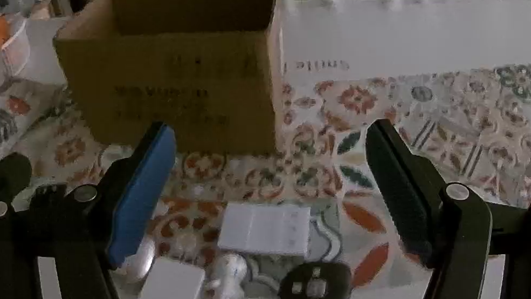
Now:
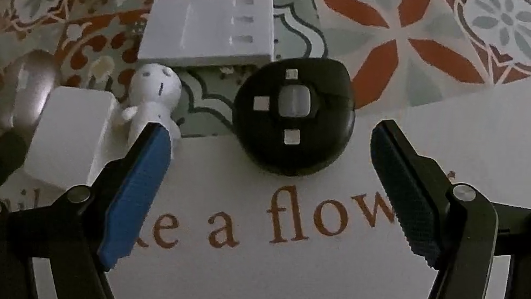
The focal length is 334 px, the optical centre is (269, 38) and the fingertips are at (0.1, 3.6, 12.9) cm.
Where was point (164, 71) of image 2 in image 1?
[237, 260]
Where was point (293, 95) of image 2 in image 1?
[316, 284]
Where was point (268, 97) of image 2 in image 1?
[301, 283]
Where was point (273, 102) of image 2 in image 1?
[303, 287]
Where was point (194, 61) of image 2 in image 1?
[255, 253]
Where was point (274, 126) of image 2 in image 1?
out of view
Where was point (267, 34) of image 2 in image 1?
[304, 240]
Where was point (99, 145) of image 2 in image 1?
out of view
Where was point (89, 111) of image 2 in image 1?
[186, 279]
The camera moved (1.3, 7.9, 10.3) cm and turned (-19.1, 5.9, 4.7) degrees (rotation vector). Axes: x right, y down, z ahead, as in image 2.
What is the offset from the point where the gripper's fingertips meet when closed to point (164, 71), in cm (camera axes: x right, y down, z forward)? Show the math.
Same point in image 1: (237, 260)
Lens distortion: too large to triangulate
Depth by eye: about 15.7 cm
Right of the camera: about -5.1 cm
Down from the camera: about 1.6 cm
Offset = (right, down, depth) - fingertips = (-5.1, 1.6, 15.7) - (0.1, 3.6, 12.9) = (-5.2, -2.0, 2.8) cm
Would the fingertips close on that exact spot? no
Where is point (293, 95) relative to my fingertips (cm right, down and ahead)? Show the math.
Same point in image 1: (316, 284)
Lens distortion: too large to triangulate
Depth by eye: about 13.7 cm
Right of the camera = (x - centre x) * depth / focal length = (293 - 269) * 13.7 / 334 = 1.0 cm
Down from the camera = (y - centre y) * depth / focal length = (95 - 38) * 13.7 / 334 = 2.3 cm
Offset = (right, down, depth) - fingertips = (1.0, 2.3, 13.7) - (0.1, 3.6, 12.9) = (0.9, -1.3, 0.8) cm
Would the fingertips close on that exact spot? maybe
